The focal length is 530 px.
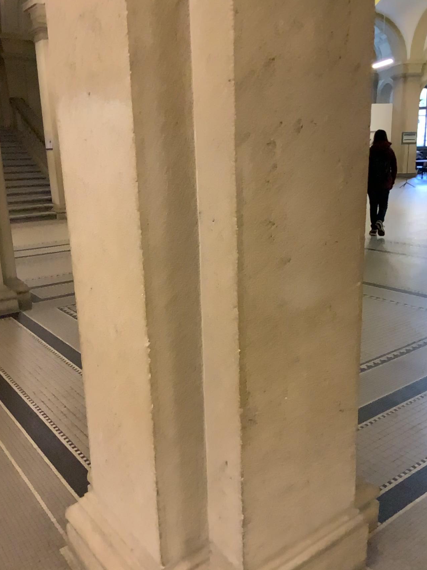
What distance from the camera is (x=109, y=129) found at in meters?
1.46

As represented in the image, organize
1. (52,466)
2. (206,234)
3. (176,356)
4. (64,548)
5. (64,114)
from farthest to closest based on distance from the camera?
(52,466) > (64,548) > (64,114) > (176,356) > (206,234)

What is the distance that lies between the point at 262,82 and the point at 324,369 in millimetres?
904

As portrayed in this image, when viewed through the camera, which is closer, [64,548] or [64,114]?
[64,114]

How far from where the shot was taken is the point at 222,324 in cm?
151

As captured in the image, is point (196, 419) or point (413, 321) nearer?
point (196, 419)

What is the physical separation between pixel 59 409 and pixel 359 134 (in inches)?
98.6

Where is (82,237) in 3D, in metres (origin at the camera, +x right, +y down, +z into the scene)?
(-0.44, -0.16, 1.77)

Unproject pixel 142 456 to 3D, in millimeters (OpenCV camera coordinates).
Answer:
(-223, 535, 1663)

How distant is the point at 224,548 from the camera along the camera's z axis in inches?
67.5

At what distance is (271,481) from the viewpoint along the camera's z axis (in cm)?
164

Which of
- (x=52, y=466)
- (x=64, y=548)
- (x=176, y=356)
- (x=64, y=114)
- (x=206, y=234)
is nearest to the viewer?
(x=206, y=234)

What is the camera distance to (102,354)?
1.79m

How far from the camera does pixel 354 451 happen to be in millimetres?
2746

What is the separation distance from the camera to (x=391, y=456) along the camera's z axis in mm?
2694

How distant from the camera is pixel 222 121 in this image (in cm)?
134

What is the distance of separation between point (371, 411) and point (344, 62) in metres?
2.26

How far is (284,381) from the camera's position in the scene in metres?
1.59

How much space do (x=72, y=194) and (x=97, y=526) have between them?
48.4 inches

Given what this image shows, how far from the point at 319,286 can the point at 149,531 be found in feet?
3.10

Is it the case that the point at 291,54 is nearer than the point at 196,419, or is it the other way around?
the point at 291,54

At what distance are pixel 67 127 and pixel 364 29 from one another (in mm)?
958

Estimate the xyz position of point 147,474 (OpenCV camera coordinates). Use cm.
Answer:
(-21, 59, 165)
